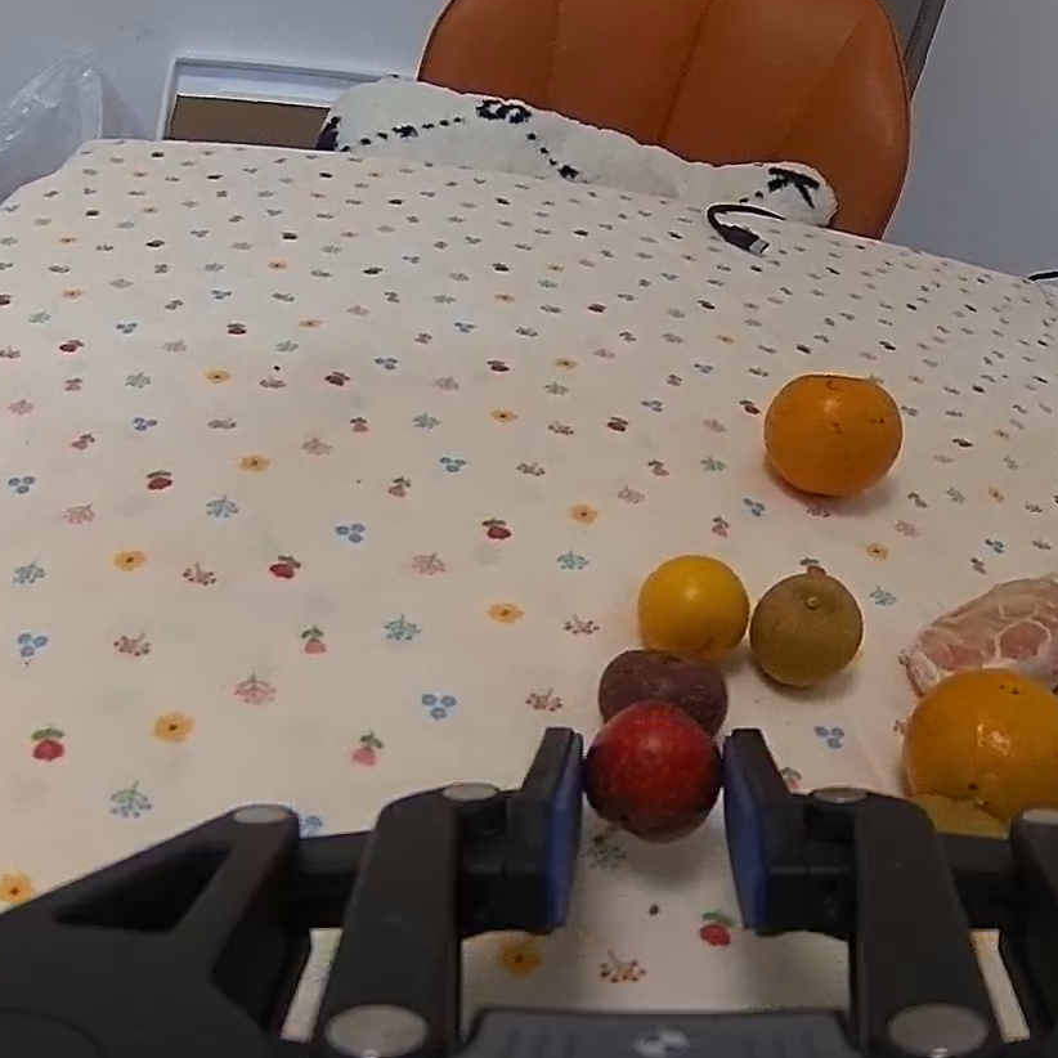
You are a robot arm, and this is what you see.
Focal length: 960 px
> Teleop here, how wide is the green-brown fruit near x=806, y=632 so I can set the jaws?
~2.8 cm.
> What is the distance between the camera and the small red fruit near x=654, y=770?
~14.7 cm.
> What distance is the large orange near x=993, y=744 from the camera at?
~18.4 cm.
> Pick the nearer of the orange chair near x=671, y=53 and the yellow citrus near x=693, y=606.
The yellow citrus.
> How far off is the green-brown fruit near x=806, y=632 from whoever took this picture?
~21.5 cm.
